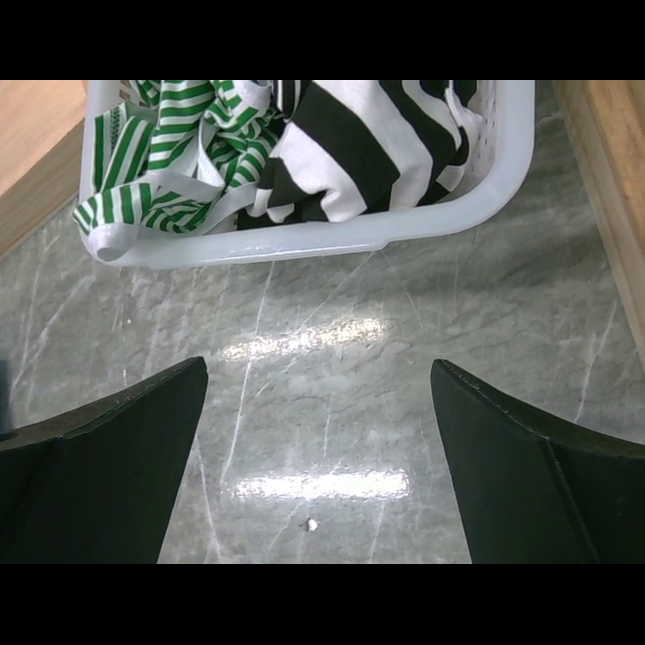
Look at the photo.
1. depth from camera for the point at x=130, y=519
about 3.8 inches
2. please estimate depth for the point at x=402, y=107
about 6.9 inches
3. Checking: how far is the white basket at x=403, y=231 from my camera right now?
about 6.9 inches
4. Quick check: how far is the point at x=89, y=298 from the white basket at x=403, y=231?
about 13.9 inches
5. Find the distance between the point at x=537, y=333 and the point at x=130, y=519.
about 9.3 inches
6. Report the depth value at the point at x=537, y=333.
about 9.7 inches
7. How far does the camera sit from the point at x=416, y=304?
about 10.8 inches
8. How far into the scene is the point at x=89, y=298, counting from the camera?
about 15.5 inches
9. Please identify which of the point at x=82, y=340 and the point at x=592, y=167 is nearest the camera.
the point at x=592, y=167
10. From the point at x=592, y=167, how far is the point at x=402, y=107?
about 5.1 inches
